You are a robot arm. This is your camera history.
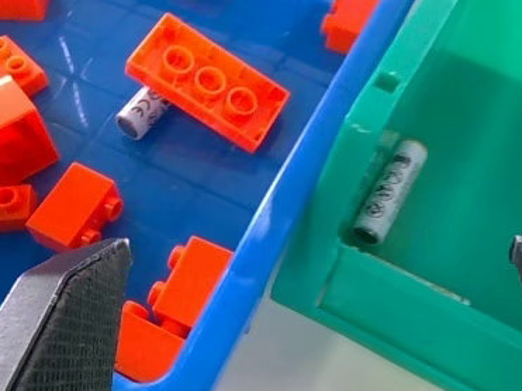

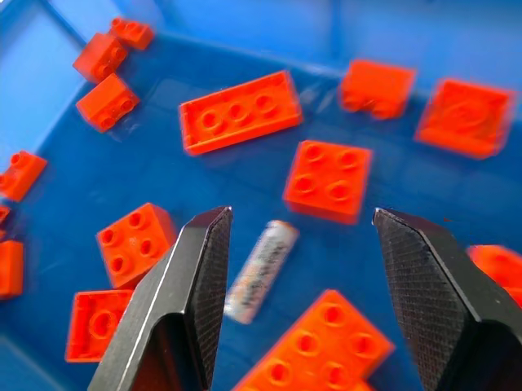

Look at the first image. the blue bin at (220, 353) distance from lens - 14.5 centimetres
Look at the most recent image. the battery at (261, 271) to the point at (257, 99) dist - 8.8 centimetres
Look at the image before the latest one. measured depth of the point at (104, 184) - 20.8 centimetres
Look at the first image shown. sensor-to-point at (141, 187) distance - 22.7 centimetres
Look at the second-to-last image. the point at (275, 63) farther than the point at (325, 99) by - 8.3 centimetres
